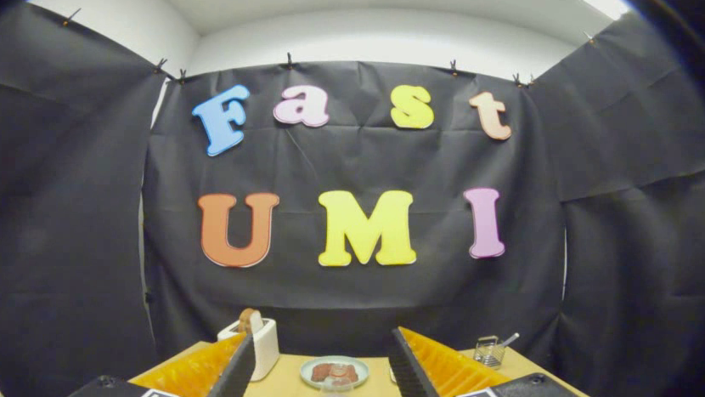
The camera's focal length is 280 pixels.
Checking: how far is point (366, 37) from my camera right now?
around 1362 millimetres
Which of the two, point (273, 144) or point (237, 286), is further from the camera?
point (273, 144)
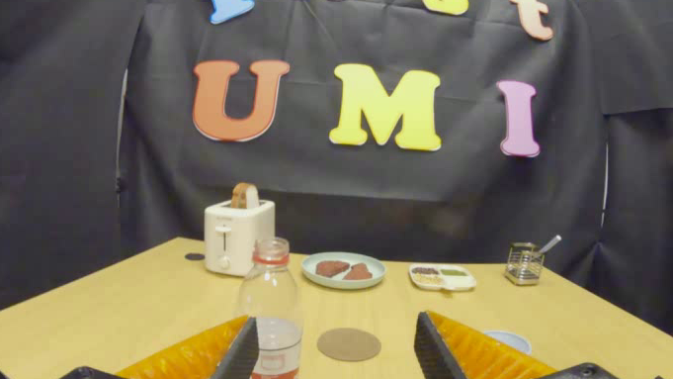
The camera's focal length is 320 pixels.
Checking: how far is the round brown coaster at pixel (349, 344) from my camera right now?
around 410 millimetres
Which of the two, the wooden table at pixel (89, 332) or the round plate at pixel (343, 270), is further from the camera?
the round plate
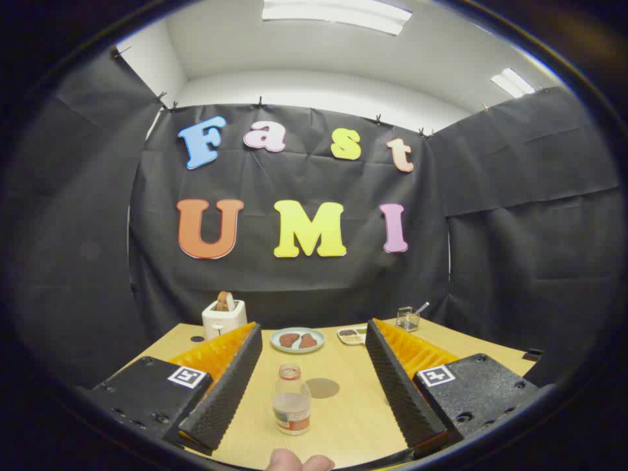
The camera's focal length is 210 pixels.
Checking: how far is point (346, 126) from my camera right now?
around 1209 millimetres
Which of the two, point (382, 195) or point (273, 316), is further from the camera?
point (382, 195)
